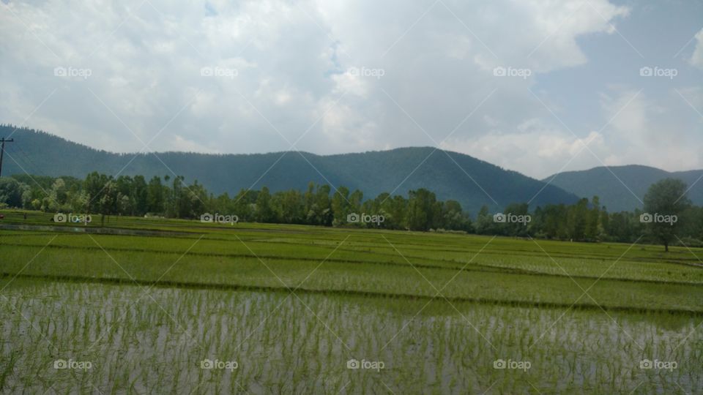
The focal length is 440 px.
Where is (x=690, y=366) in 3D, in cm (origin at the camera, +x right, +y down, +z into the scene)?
(628, 313, 820)

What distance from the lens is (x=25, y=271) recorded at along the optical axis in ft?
41.8

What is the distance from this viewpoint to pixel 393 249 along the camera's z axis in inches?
1084

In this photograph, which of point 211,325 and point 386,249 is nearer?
point 211,325

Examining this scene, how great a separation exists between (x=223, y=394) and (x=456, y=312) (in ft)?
22.4

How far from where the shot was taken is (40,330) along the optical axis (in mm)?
7625

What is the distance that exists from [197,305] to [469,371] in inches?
245

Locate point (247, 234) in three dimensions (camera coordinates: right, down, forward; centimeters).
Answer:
(-786, 280, 3353)

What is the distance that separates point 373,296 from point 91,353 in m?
7.27

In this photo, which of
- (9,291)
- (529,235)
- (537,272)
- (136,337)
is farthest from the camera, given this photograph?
(529,235)

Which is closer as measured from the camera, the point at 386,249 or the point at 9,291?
the point at 9,291

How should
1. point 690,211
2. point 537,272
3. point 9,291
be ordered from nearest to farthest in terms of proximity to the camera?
point 9,291
point 537,272
point 690,211

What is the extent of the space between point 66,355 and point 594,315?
1192cm

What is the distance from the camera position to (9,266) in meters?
13.2

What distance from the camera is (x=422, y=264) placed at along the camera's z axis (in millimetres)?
20016

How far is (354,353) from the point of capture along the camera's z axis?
7.54 m

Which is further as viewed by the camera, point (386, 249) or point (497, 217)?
point (497, 217)

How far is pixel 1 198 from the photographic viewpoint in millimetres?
43938

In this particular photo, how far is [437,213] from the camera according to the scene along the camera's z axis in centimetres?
7100

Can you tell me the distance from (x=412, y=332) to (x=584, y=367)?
3.09 m

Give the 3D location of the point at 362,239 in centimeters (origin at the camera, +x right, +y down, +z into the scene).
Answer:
(89, 331, 3481)

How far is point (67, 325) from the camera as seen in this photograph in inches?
316

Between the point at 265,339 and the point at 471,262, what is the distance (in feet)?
53.3
